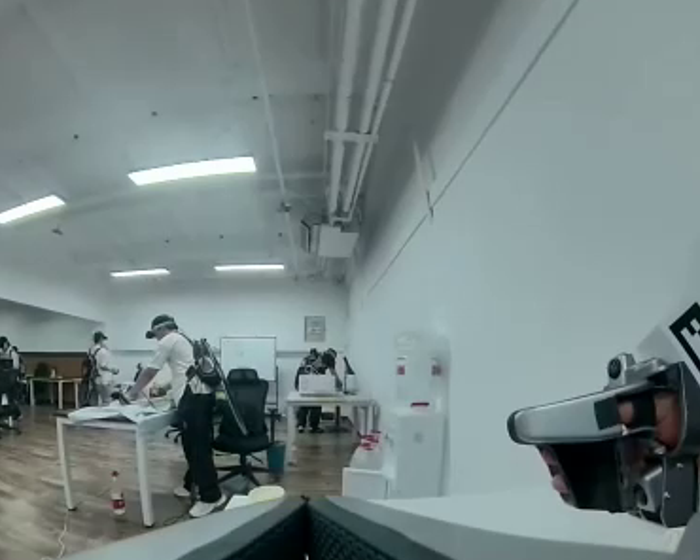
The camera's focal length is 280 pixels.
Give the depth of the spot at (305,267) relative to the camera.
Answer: The spot at (305,267) appears at a camera distance of 5165 millimeters.
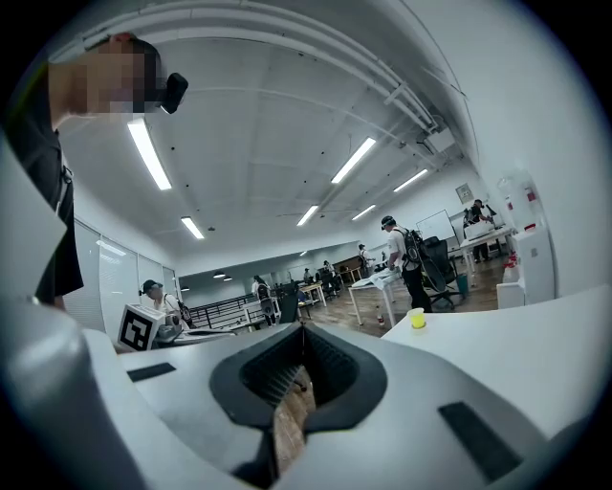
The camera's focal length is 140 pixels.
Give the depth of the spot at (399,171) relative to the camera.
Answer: The spot at (399,171) appears at a camera distance of 3901 millimeters.
